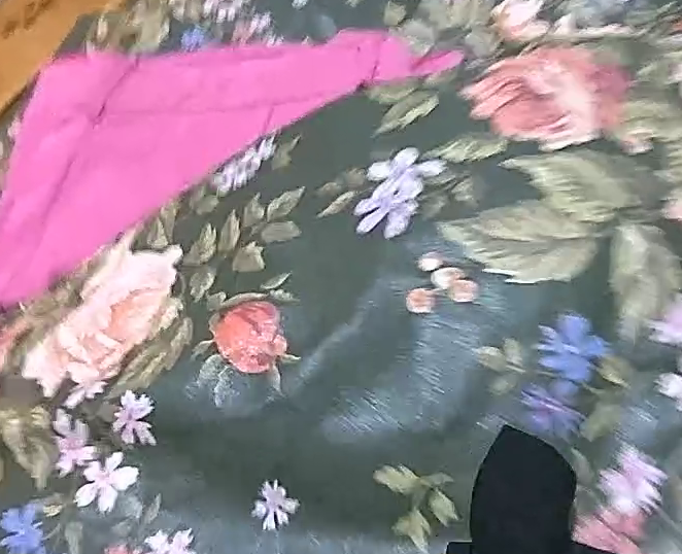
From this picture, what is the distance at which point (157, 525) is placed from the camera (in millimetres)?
138

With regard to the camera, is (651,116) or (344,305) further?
(651,116)

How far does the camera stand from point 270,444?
0.139 meters

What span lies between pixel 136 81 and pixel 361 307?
0.277 meters

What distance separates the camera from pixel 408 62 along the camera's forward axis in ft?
1.064

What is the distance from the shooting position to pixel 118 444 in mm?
148

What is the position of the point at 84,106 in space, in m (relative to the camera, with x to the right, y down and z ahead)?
(-0.156, -0.106, 0.351)

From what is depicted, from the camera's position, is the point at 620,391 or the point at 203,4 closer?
the point at 620,391

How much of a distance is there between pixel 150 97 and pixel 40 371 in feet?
0.701

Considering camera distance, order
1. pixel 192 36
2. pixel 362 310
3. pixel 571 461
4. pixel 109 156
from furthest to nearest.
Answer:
pixel 192 36 > pixel 109 156 > pixel 362 310 > pixel 571 461

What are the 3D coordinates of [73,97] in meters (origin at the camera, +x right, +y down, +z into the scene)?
(-0.168, -0.115, 0.359)

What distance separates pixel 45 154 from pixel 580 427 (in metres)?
0.330

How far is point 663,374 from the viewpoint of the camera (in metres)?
0.127

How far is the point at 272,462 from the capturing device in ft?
0.453

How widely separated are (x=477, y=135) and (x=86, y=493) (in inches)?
5.41

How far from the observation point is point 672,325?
0.131 metres

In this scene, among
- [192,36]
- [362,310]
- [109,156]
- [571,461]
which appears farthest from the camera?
[192,36]

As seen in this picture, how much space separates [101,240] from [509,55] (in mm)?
197

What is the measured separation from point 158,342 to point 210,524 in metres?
0.048

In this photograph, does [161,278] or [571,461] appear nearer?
[571,461]

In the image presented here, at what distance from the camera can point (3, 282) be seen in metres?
0.300

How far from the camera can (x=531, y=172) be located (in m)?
0.156

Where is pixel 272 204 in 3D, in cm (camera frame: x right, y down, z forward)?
(-2.0, -2.1, 17.8)
